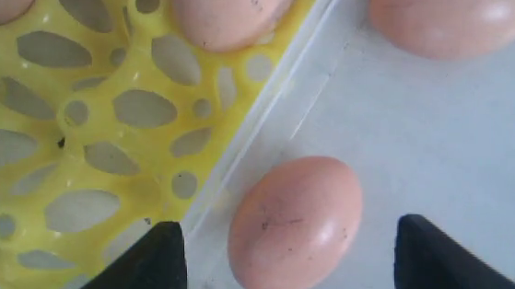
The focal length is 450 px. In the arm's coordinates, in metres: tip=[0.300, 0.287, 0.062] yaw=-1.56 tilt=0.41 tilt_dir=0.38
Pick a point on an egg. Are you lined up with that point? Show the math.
Egg: pixel (296, 225)
Going straight down, the gripper lands at: (301, 227)
Offset right in the image ≈ -0.002 m
Offset up in the image ≈ 0.001 m
Image right, in the arm's axes = (cos(yaw), sin(yaw)) = (cos(-1.56), sin(-1.56)) = (0.011, -1.000)
Image up, in the arm's axes = (-sin(yaw), cos(yaw)) = (1.000, 0.011)
Move = offset right × image right + offset up × image up = -0.002 × (0.011, -1.000) + 0.001 × (1.000, 0.011) = (0.001, 0.002) m
Target = tip + move = (0.300, 0.287) + (0.001, 0.002) = (0.301, 0.289) m
Distance to move = √(0.001² + 0.002²) = 0.002 m
Lined up (within 0.02 m)? 0.002 < 0.02, so yes
